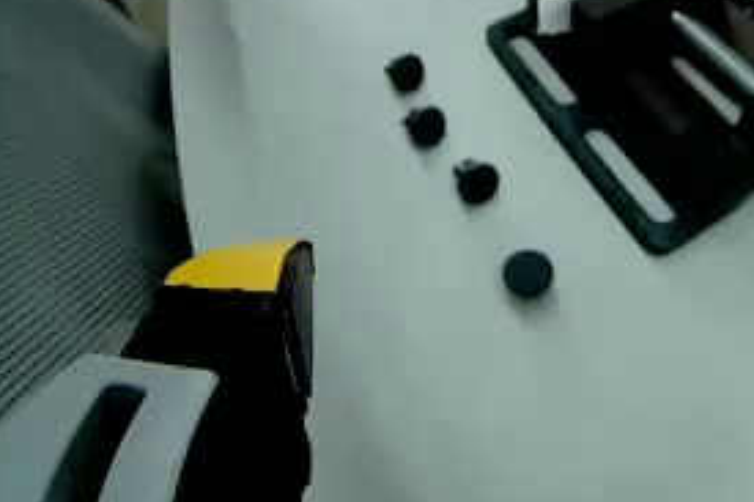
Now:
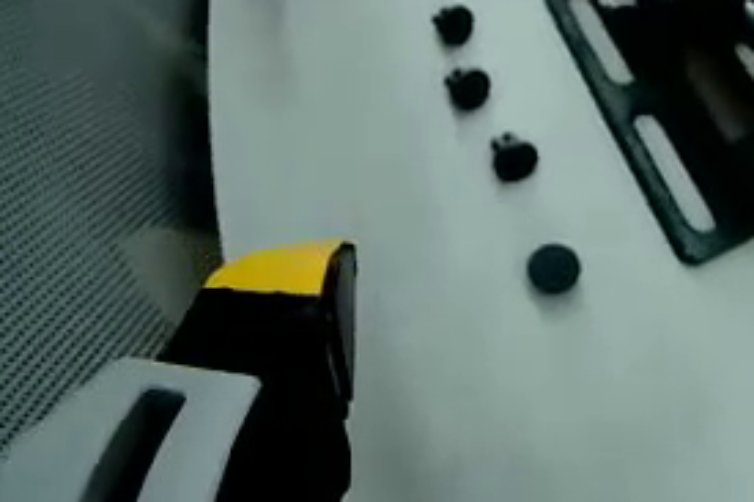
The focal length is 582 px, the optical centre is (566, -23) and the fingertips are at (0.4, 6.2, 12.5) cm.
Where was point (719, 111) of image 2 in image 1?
[661, 110]
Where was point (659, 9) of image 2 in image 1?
[592, 29]
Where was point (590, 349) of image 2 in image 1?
[569, 346]
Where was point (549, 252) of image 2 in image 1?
[521, 258]
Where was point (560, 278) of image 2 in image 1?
[535, 282]
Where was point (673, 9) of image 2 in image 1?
[605, 26]
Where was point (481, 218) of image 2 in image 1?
[452, 238]
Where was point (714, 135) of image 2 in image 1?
[660, 132]
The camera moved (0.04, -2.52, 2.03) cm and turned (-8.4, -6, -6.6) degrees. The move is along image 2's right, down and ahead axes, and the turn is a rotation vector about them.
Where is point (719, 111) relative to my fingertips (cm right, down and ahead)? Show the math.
Match in image 1: (661, 110)
Lens distortion: small
Without the rotation = (661, 110) rotated by (8.4, 6, 6.6) degrees = (711, 38)
Disparity in y = 38 - 111 = -73 px
Pixels from centre = 38 - (-23) = 61 px
Depth = (focal length × move down - pixels from centre × move ahead) / disparity = (582 × (-2.52) - 61 × 2.03) / (-73) = (-1466.64 - 123.83) / (-73) = -1590.47 / (-73) = 21.8 cm
Right of the camera ≈ 6.0 cm
Down from the camera ≈ 5.2 cm
Offset = (right, down, depth) - fingertips = (6.0, 5.2, 21.8) - (0.4, 6.2, 12.5) = (5.6, -1.0, 9.3) cm
If I closed now, would that point be between the fingertips? no
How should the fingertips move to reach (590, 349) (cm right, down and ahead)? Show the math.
Match in image 1: (569, 346)
Lens distortion: large, but it has little effect on this depth
Without the rotation = (569, 346) rotated by (8.4, 6, 6.6) degrees = (593, 238)
Disparity in y = 238 - 349 = -111 px
Pixels from centre = 238 - (-23) = 261 px
Depth = (focal length × move down - pixels from centre × move ahead) / disparity = (582 × (-2.52) - 261 × 2.03) / (-111) = (-1466.64 - 529.83) / (-111) = -1996.47 / (-111) = 18.0 cm
Right of the camera ≈ 0.9 cm
Down from the camera ≈ 13.5 cm
Offset = (right, down, depth) - fingertips = (0.9, 13.5, 18.0) - (0.4, 6.2, 12.5) = (0.5, 7.3, 5.5) cm
If I closed now, would that point be between the fingertips? no
